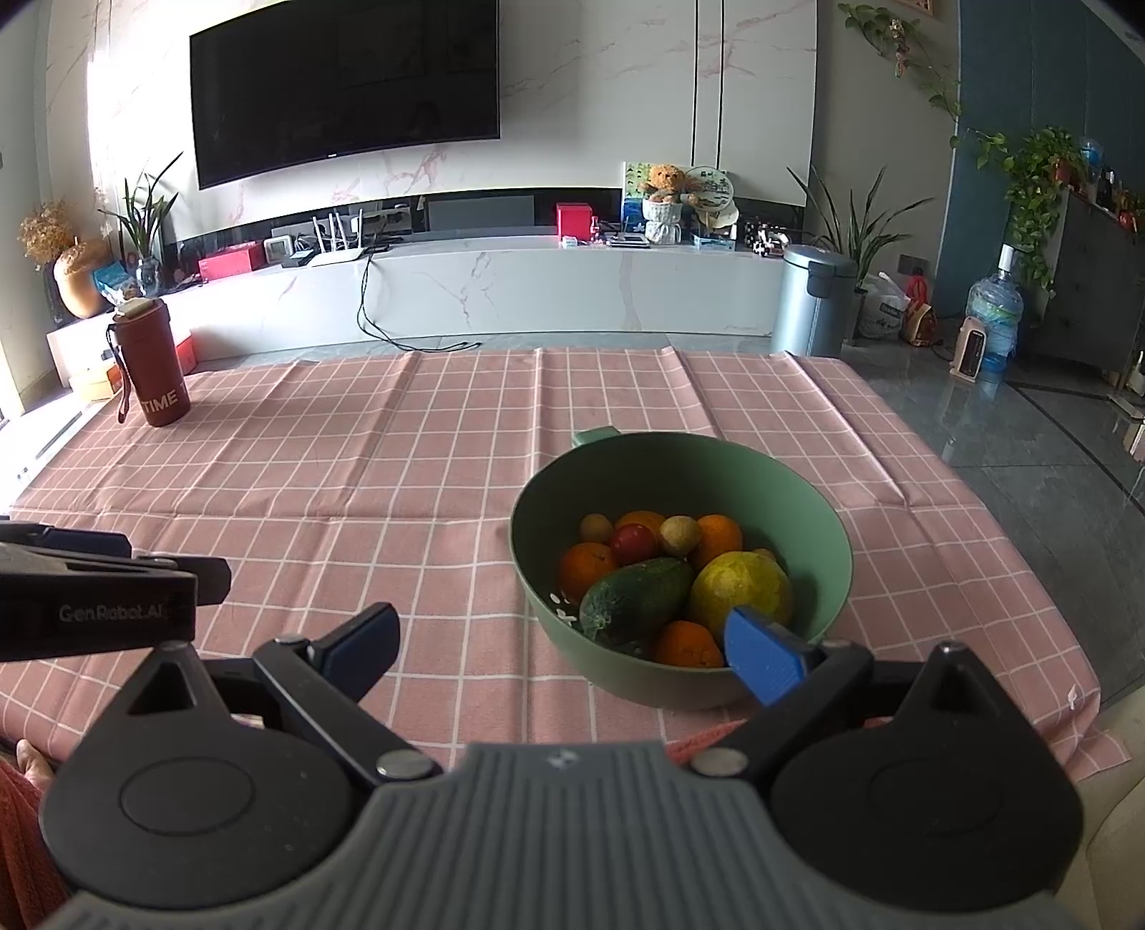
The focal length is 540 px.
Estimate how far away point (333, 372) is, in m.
0.641
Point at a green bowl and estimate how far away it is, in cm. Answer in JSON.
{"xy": [617, 473], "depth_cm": 36.2}
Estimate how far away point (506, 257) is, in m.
1.646
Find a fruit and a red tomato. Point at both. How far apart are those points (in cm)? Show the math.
Fruit: pixel (586, 563), depth ≈ 32.3 cm
Red tomato: pixel (634, 544), depth ≈ 31.9 cm
Offset across the image ≈ 3.1 cm
Depth offset = 32.3 - 31.9 = 0.4 cm
Straight-line distance = sqrt(offset across the image^2 + depth offset^2) = sqrt(3.1^2 + 0.4^2) = 3.1 cm
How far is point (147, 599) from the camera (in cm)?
10.9
